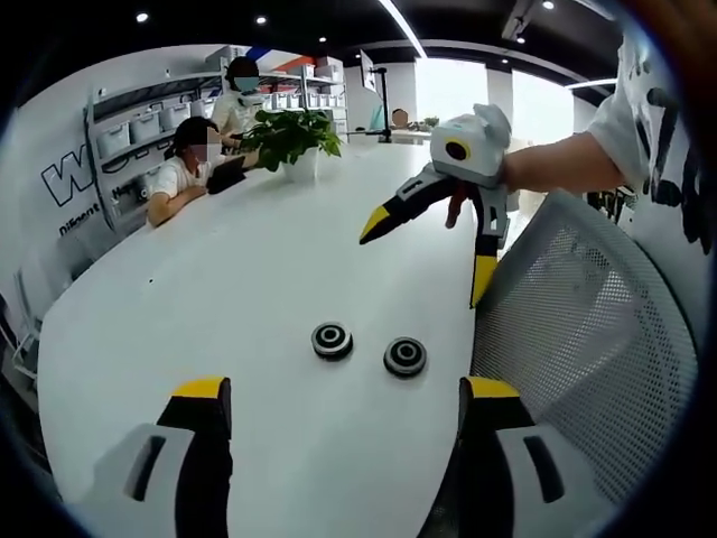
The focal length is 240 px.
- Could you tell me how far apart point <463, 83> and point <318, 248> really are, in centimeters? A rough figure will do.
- Roughly 496 centimeters.
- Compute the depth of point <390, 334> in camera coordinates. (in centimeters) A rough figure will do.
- Estimated at 26 centimeters.
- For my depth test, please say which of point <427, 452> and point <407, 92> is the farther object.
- Point <407, 92> is farther.
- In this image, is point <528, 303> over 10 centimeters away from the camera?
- yes
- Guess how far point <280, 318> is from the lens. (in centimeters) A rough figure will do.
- It's 29 centimeters away.
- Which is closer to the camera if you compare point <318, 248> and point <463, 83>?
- It's point <318, 248>.
